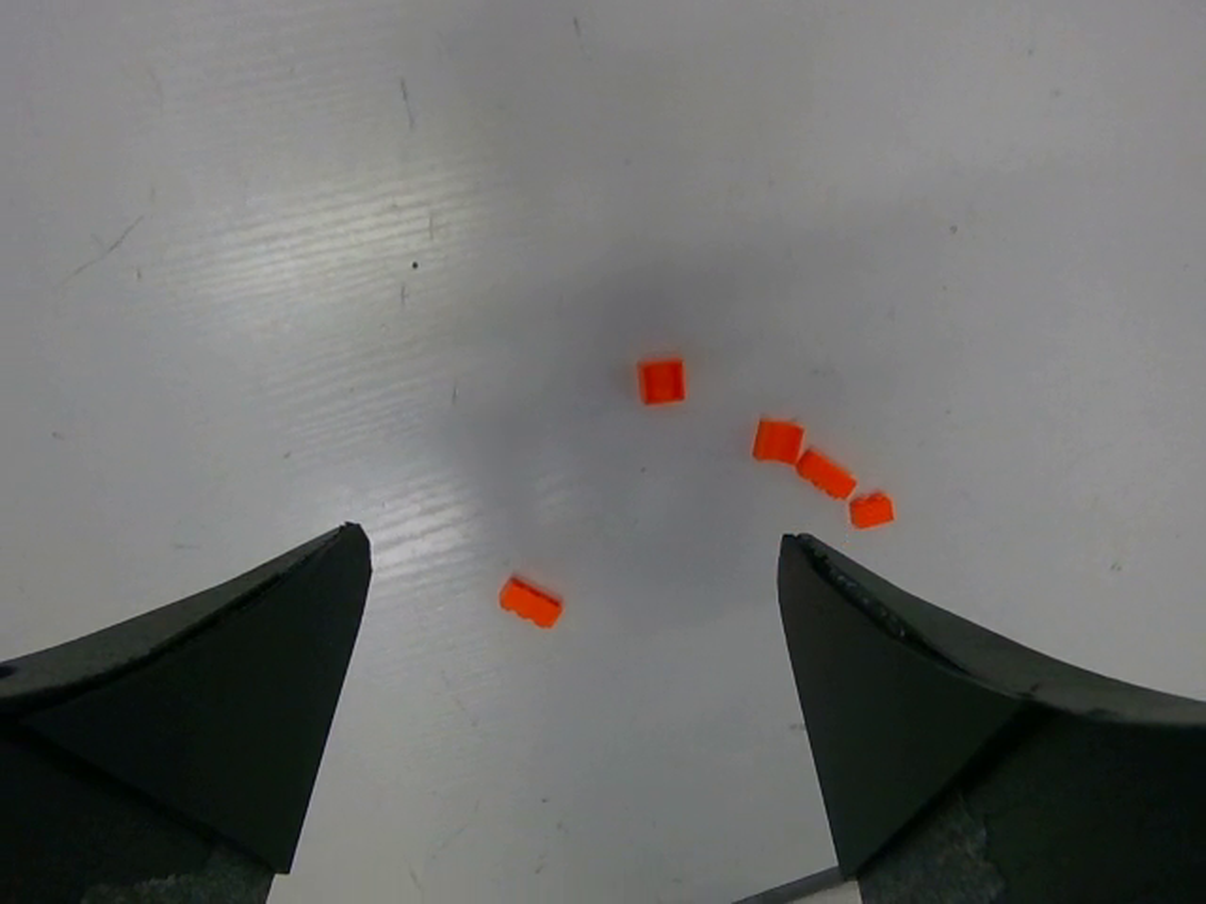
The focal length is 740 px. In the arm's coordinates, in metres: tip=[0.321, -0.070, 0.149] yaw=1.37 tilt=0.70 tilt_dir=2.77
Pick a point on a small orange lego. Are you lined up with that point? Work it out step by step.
Small orange lego: pixel (521, 597)
Where the gripper would land if lowered vertically: (537, 434)
Gap right in the picture: about -0.007 m
Gap up in the picture: about -0.067 m
Picture right, in the arm's axes = (cos(yaw), sin(yaw)) = (cos(1.37), sin(1.37)) = (0.199, 0.980)
Picture up, in the arm's axes = (-sin(yaw), cos(yaw)) = (-0.980, 0.199)
Move = gap right * picture right + gap up * picture up = -0.007 * (0.199, 0.980) + (-0.067) * (-0.980, 0.199) = (0.064, -0.020) m
Target = tip + move = (0.321, -0.070) + (0.064, -0.020) = (0.385, -0.090) m
Distance to move = sqrt(0.064^2 + (-0.020)^2) = 0.067 m
Lined up (within 0.02 m)? 0.067 >= 0.02, so no
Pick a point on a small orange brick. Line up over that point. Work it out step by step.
Small orange brick: pixel (818, 469)
Where the gripper would land if lowered vertically: (537, 434)
Gap right in the picture: about 0.115 m
Gap up in the picture: about -0.016 m
Picture right, in the arm's axes = (cos(yaw), sin(yaw)) = (cos(1.37), sin(1.37)) = (0.199, 0.980)
Picture up, in the arm's axes = (-sin(yaw), cos(yaw)) = (-0.980, 0.199)
Move = gap right * picture right + gap up * picture up = 0.115 * (0.199, 0.980) + (-0.016) * (-0.980, 0.199) = (0.039, 0.110) m
Target = tip + move = (0.321, -0.070) + (0.039, 0.110) = (0.360, 0.040) m
Distance to move = sqrt(0.039^2 + 0.110^2) = 0.117 m
Lined up to begin with (within 0.02 m)? 0.117 >= 0.02, so no
